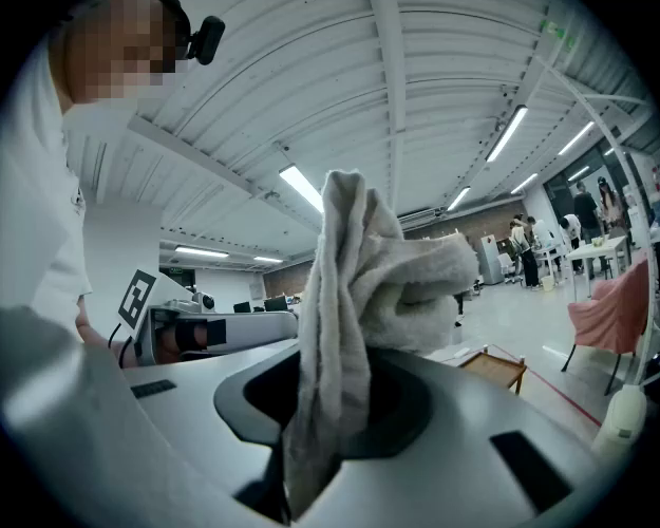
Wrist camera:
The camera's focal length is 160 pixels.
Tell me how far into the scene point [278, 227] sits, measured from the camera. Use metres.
Estimated at 3.487 metres.

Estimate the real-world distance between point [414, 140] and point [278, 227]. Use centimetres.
Looks like 307.2 centimetres.

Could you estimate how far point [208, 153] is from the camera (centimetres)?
The camera is 127.1 centimetres from point [208, 153].

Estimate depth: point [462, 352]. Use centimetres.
The depth is 150.7 centimetres.

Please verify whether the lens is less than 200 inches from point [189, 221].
Yes.

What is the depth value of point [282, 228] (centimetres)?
I'd say 356.1 centimetres.

